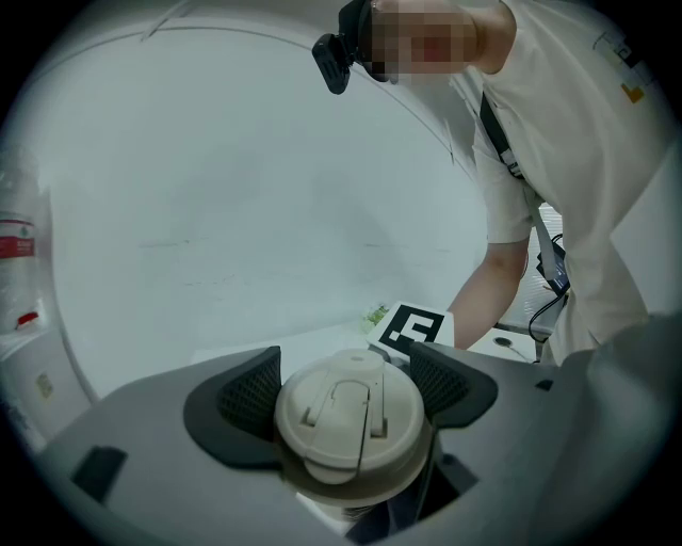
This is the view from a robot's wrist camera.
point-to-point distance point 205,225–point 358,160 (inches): 25.4
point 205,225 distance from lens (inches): 14.5
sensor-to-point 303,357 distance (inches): 16.3
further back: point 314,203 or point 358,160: point 358,160
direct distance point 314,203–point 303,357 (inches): 20.0
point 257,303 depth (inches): 18.5
